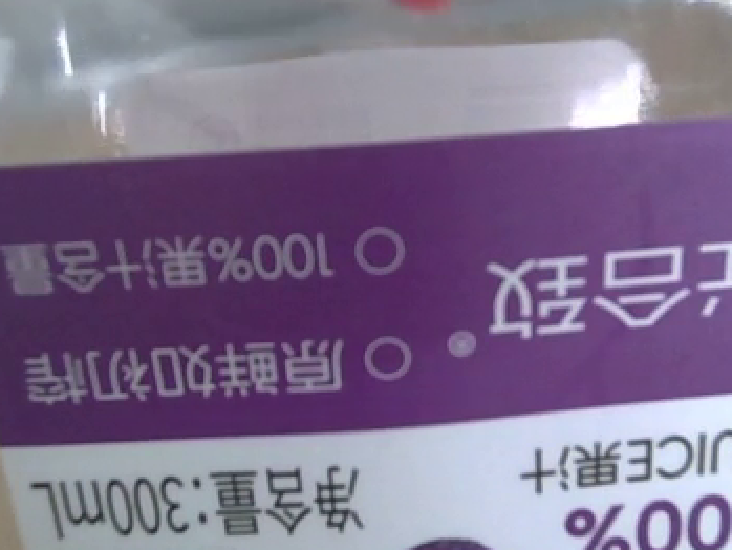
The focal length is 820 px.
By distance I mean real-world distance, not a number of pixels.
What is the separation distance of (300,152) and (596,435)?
0.088ft

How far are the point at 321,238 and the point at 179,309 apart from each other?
0.033 feet

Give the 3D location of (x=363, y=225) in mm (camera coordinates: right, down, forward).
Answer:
(0, -3, 51)

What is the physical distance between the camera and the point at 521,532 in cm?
5.5

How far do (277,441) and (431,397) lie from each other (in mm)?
11

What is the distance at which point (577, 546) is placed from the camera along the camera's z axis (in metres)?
0.055

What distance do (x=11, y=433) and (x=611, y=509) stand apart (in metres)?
0.041

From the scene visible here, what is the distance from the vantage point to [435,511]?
2.15 inches

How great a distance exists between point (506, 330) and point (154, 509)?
2.6 centimetres

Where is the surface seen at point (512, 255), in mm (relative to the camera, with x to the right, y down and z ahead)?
(9, -1, 52)

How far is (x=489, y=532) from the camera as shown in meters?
0.055

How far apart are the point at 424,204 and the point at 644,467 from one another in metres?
0.023

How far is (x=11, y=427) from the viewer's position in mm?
55

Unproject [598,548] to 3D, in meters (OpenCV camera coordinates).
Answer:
(0.016, 0.019, 0.055)

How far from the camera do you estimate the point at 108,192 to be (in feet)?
0.169

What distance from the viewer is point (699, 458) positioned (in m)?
0.054

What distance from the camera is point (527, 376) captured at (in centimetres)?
5.3

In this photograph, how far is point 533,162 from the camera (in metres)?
0.051
